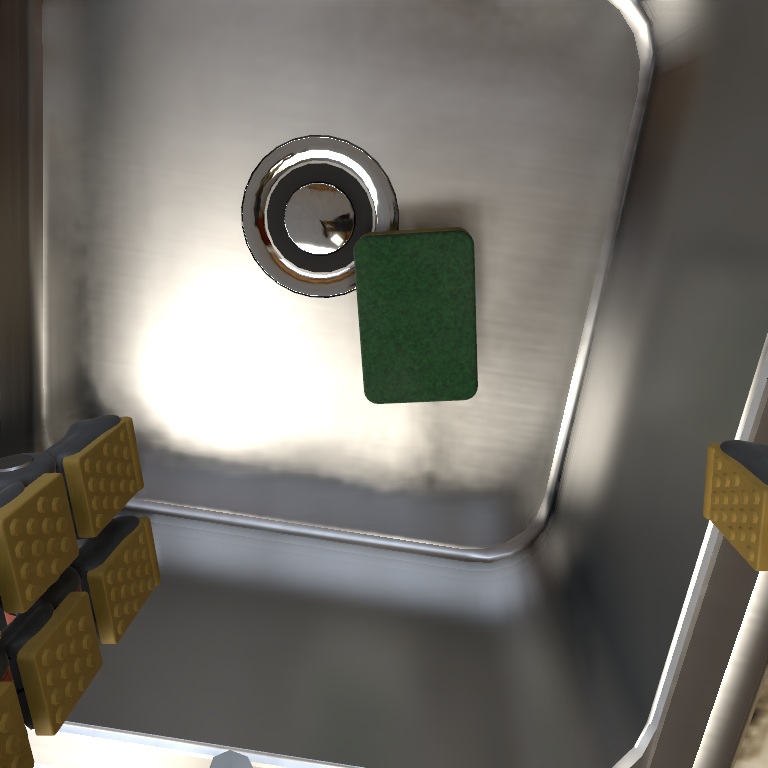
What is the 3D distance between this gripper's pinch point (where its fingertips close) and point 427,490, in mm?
286

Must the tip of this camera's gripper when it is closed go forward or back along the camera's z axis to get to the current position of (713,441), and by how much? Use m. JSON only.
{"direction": "forward", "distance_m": 0.100}

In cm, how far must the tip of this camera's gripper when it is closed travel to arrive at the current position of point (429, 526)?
29.8

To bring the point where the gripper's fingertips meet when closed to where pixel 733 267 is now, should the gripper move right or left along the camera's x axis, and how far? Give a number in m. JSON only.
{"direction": "right", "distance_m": 0.126}

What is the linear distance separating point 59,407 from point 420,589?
25.5 cm

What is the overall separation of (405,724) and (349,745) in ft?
0.10

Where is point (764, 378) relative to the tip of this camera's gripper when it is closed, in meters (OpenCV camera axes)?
(0.124, -0.027, 0.076)

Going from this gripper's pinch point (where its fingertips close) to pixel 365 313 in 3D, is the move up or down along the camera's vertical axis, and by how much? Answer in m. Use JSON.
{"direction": "up", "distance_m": 0.064}

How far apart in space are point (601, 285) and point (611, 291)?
0.01 m

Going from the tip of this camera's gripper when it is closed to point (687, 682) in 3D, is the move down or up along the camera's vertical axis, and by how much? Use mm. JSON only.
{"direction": "down", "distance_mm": 94}

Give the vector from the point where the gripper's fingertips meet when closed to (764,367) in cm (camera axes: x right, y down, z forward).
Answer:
(12.4, -3.1, 7.6)

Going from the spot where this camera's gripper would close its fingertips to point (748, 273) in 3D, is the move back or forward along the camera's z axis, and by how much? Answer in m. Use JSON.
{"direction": "forward", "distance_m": 0.091}

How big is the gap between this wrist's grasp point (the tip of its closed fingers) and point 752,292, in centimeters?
16.3

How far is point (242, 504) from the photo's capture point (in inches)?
18.07

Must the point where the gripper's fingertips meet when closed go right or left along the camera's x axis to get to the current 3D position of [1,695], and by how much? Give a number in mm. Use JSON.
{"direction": "left", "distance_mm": 70}

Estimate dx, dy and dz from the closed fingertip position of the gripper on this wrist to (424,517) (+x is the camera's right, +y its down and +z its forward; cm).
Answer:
(1.8, 6.2, 28.8)

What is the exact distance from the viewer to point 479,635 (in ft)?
1.29

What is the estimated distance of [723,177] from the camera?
285 millimetres

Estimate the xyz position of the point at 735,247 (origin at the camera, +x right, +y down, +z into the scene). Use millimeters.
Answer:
(135, -52, 269)

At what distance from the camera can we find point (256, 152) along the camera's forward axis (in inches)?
15.54
